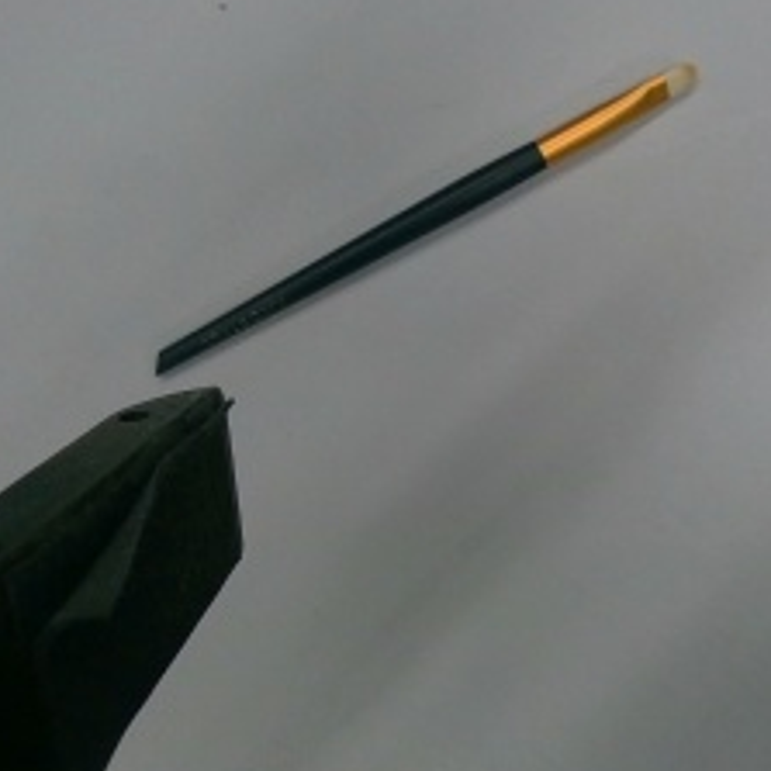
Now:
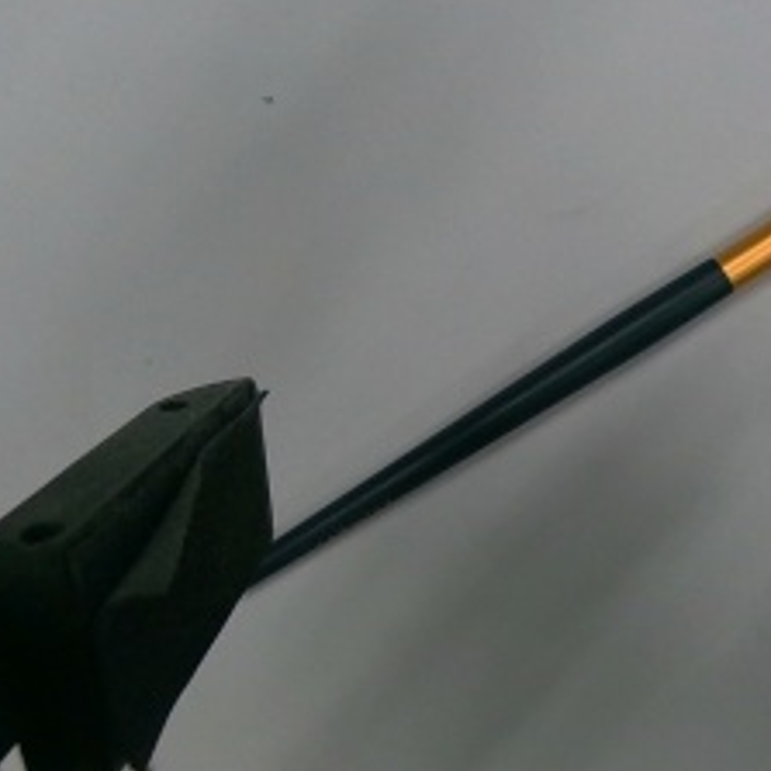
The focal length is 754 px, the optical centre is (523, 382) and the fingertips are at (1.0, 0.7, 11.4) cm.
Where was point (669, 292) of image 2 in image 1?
[497, 163]
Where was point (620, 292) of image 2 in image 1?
[467, 163]
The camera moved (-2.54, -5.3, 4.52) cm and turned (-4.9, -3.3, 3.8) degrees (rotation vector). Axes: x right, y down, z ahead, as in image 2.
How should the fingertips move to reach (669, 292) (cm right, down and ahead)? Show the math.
Same point in image 1: (497, 163)
Lens distortion: small
Without the rotation = (497, 163) rotated by (4.9, 3.3, -3.8) degrees = (523, 92)
Shift in y = 92 - 292 = -200 px
Pixels from centre = 92 - 382 = -290 px
Depth = (focal length * move down - pixels from centre * move ahead) / shift = (754 * (-5.3) - (-290) * 4.52) / (-200) = (-3996.2 - (-1310.8)) / (-200) = -2685.4 / (-200) = 13.4 cm
Right of the camera = (x - centre x) * depth / focal length = (669 - 523) * 13.4 / 754 = 2.6 cm
Down from the camera = (y - centre y) * depth / focal length = (292 - 382) * 13.4 / 754 = -1.6 cm
Offset = (right, down, depth) - fingertips = (2.6, -1.6, 13.4) - (1.0, 0.7, 11.4) = (1.6, -2.3, 2.0) cm
Between the fingers? no
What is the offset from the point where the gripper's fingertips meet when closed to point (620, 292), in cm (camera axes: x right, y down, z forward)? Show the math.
Same point in image 1: (467, 163)
Lens distortion: small
Without the rotation = (467, 163) rotated by (4.9, 3.3, -3.8) degrees = (493, 95)
Shift in y = 95 - 292 = -197 px
Pixels from centre = 95 - 382 = -287 px
Depth = (focal length * move down - pixels from centre * move ahead) / shift = (754 * (-5.3) - (-287) * 4.52) / (-197) = (-3996.2 - (-1297.24)) / (-197) = -2698.96 / (-197) = 13.7 cm
Right of the camera = (x - centre x) * depth / focal length = (620 - 523) * 13.7 / 754 = 1.8 cm
Down from the camera = (y - centre y) * depth / focal length = (292 - 382) * 13.7 / 754 = -1.6 cm
Offset = (right, down, depth) - fingertips = (1.8, -1.6, 13.7) - (1.0, 0.7, 11.4) = (0.8, -2.3, 2.3) cm
Between the fingers? no
